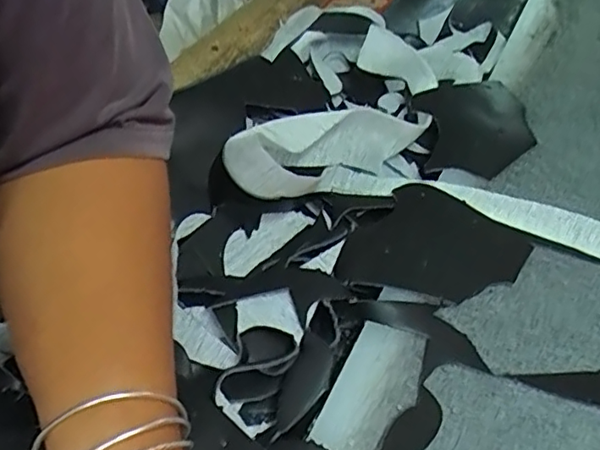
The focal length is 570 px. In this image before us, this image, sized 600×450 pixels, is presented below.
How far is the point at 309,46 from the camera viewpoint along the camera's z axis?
0.515m

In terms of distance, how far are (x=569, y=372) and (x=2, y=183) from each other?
13.02 inches

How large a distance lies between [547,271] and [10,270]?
32.8 cm

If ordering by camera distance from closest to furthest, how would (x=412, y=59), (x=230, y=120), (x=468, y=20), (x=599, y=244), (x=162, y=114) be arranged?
(x=162, y=114)
(x=599, y=244)
(x=230, y=120)
(x=412, y=59)
(x=468, y=20)

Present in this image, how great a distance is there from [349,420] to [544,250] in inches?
7.62

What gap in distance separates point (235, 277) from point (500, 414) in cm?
18.2

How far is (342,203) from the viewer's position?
44.1 centimetres

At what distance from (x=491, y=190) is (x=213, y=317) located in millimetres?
223

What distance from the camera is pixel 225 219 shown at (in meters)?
0.402

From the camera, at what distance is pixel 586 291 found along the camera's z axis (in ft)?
1.249

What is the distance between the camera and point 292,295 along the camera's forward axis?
35.8cm

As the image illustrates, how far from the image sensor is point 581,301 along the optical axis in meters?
0.374

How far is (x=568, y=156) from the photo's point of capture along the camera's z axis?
474 mm

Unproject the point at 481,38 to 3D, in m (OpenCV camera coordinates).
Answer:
(0.195, -0.200, 0.613)

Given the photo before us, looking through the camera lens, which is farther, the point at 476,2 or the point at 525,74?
the point at 476,2

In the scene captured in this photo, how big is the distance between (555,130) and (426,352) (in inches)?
9.85

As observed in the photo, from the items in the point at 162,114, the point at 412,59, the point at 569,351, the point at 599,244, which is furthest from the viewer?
the point at 412,59

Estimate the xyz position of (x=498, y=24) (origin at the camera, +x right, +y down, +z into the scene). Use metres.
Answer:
(0.210, -0.212, 0.605)

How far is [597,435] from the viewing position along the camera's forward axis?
31.4 cm

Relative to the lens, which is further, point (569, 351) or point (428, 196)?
point (428, 196)

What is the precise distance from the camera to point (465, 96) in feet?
1.639

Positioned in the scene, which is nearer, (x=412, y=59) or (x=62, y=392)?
(x=62, y=392)

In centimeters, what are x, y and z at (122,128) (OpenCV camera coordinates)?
(-9.1, -4.9, 29.2)
